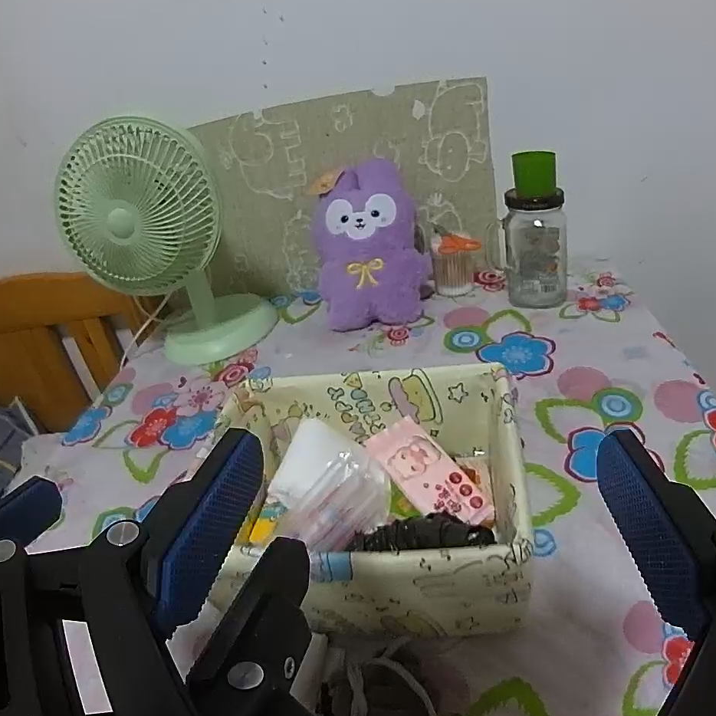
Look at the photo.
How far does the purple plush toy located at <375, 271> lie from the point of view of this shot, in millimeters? 562 mm
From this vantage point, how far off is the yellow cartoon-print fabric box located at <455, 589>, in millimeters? 197 mm
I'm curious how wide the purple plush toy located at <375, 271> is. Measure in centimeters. 12.3 cm
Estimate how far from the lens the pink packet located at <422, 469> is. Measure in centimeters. 29.5 cm
